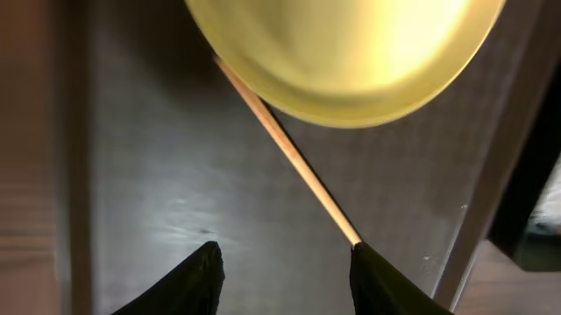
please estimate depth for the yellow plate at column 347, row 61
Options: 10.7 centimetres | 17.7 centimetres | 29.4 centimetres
17.7 centimetres

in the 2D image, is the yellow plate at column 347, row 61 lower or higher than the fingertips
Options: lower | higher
higher

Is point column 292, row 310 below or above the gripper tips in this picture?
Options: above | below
below

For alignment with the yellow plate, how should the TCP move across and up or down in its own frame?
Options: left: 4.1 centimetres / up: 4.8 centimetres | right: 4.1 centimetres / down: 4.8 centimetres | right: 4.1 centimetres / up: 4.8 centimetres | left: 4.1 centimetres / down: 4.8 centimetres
right: 4.1 centimetres / up: 4.8 centimetres

